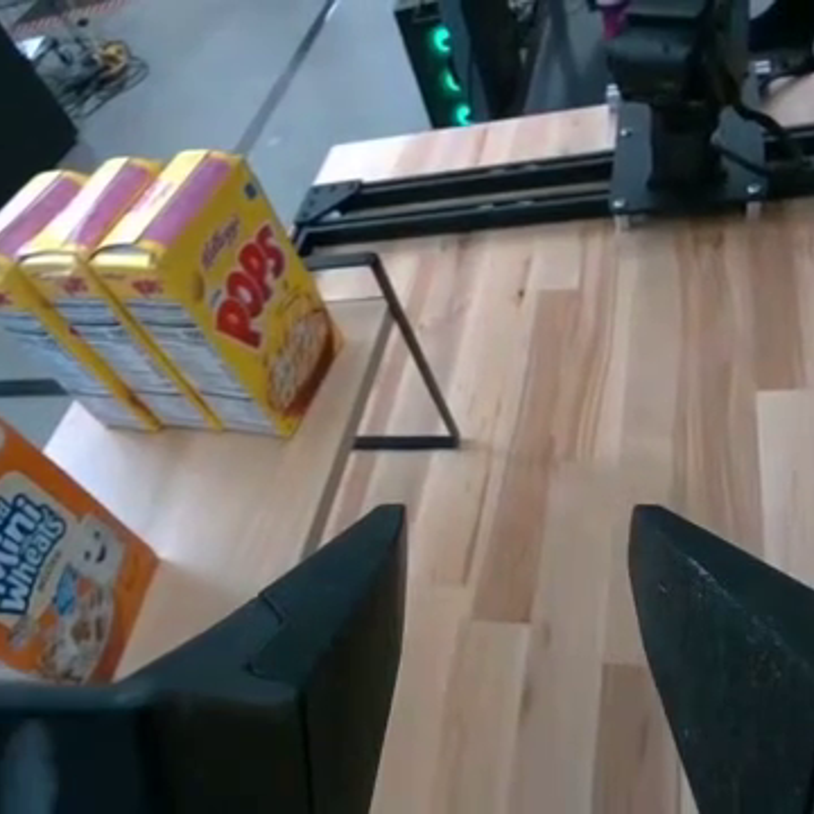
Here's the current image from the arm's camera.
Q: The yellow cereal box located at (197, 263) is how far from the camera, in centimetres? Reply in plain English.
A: The yellow cereal box located at (197, 263) has a depth from the camera of 31.0 cm.
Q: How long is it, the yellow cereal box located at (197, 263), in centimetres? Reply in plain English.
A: The longest visible dimension of the yellow cereal box located at (197, 263) is 12.6 cm.
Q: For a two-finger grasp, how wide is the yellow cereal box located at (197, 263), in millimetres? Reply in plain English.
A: The yellow cereal box located at (197, 263) measures 79 mm across.
